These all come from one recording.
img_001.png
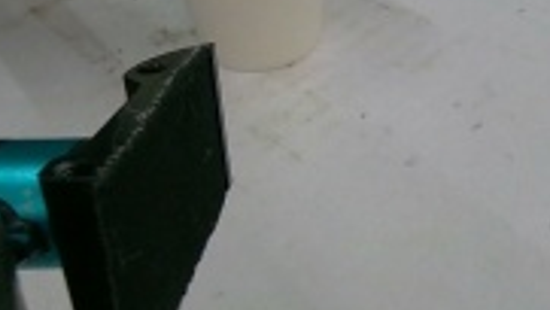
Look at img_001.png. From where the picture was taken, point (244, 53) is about 28 centimetres away.
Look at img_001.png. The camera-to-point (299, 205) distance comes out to 23 centimetres.
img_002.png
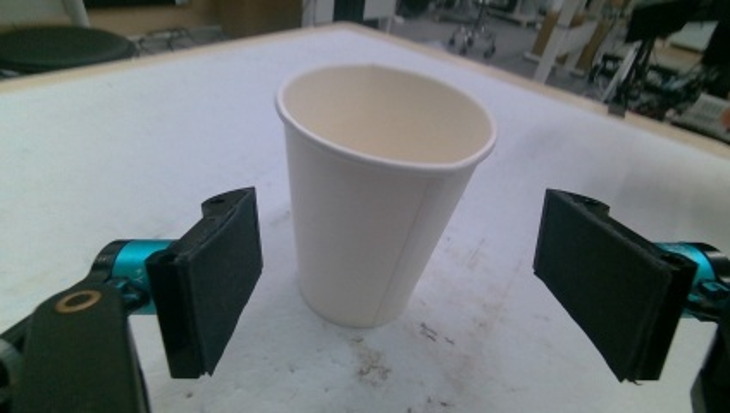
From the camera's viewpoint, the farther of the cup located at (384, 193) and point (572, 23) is point (572, 23).
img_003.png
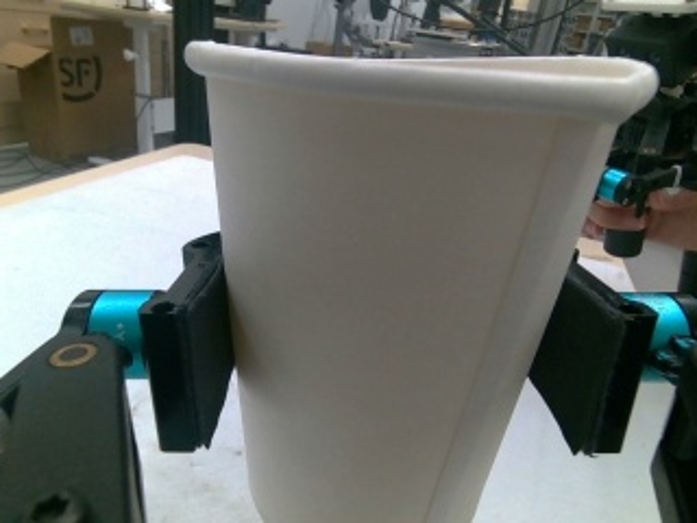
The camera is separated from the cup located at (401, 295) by 7 centimetres.
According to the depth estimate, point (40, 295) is 28 centimetres from the camera.
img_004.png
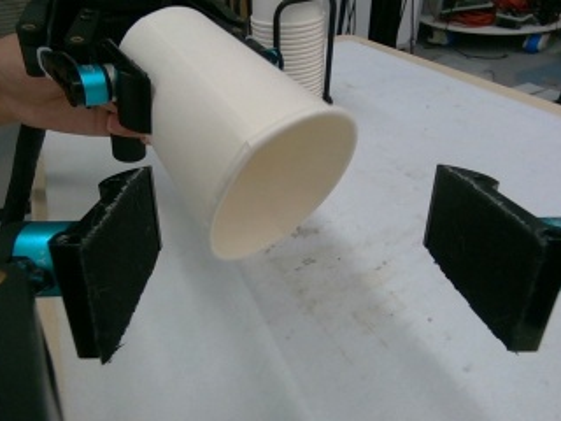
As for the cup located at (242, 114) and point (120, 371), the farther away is point (120, 371).
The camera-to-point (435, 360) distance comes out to 21 centimetres.
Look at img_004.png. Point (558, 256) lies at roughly 7 centimetres from the camera.
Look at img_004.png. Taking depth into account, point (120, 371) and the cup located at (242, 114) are 17 centimetres apart.
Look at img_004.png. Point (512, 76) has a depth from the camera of 225 centimetres.
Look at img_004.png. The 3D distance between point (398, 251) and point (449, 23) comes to 292 centimetres.
